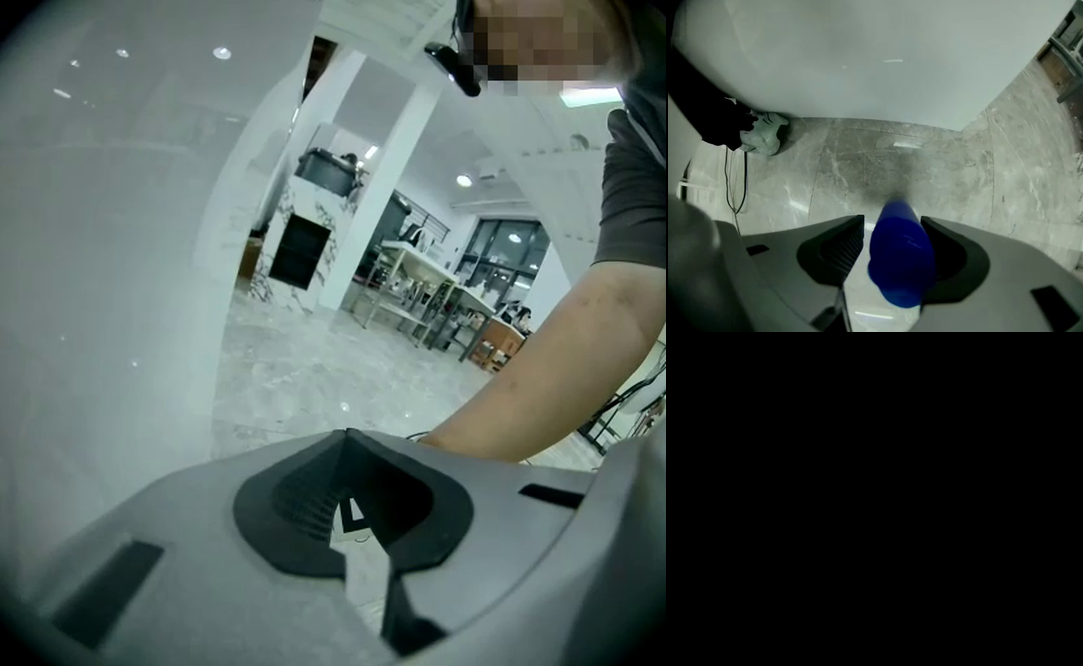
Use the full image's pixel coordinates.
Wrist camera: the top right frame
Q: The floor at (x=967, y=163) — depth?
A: approximately 20.0 cm
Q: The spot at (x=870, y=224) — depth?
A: approximately 20.8 cm
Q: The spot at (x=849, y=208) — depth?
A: approximately 22.1 cm
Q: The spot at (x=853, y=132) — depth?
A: approximately 25.1 cm
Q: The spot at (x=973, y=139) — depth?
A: approximately 20.5 cm
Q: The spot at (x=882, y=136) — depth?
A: approximately 23.8 cm
